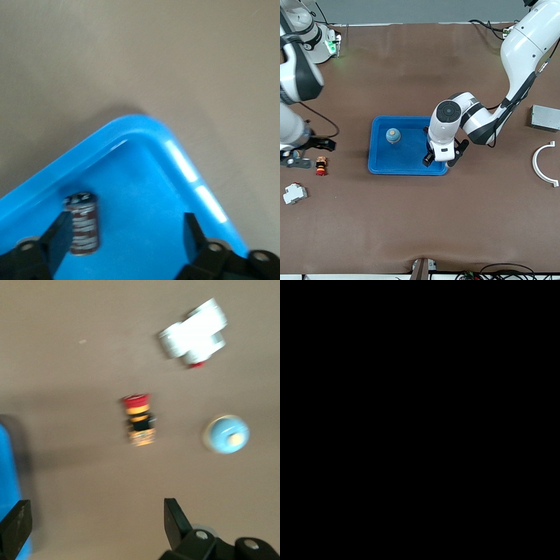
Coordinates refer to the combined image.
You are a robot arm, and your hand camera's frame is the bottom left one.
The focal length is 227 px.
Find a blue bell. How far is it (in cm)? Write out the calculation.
Position in the image: (227, 435)
Edge pixels: (217, 418), (234, 451)
Apparent size = √((234 − 217)² + (451 − 418)²) = 37 px
Physical size ≈ 5.9 cm
Distance = focal length × physical size / apparent size = 227 × 5.9 / 37 = 36.2 cm
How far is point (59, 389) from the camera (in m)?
0.36
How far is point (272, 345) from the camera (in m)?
0.36
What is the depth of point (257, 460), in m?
0.40
